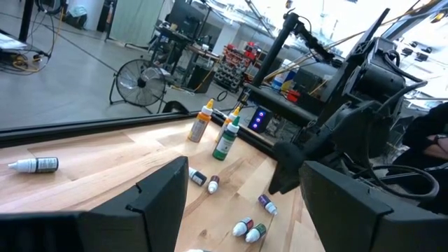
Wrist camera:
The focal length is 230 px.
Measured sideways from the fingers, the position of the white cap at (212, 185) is 3.7cm left.
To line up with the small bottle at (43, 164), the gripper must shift left.
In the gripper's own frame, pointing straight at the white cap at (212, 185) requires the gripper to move down.
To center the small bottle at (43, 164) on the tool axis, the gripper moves 25.6cm left and 9.3cm down.
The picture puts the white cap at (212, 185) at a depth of 43.2cm.
